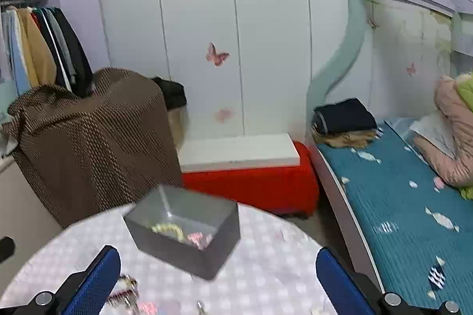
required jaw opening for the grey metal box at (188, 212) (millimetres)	112
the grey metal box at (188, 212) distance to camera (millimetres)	398
